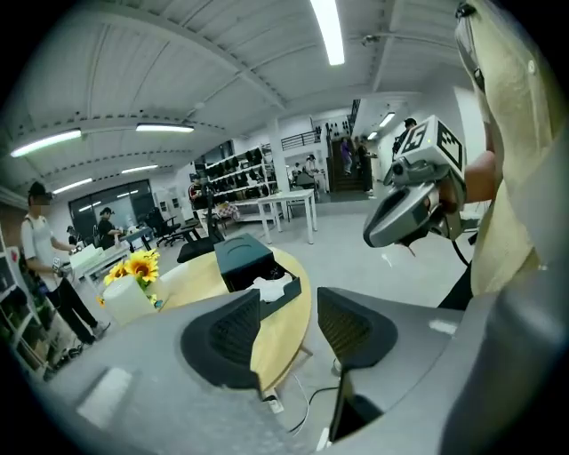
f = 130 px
- 20 feet — is the spot at [259, 131] closer than that to the camera?
- yes
- Now determine: the spot at [285, 114] or the spot at [355, 163], which is farther from the camera?
- the spot at [355, 163]
- What's the distance from my viewpoint to the spot at [330, 219]? Roughly is fine.
- roughly 9 feet
- Let me know the depth of the spot at [212, 164]. Roughly is fine.
- roughly 11 feet
- Please verify whether the lens is less than 5 feet from the spot at [266, 176].
- no
- Check: the spot at [244, 259] nearer than 0.67 feet to camera?
- no
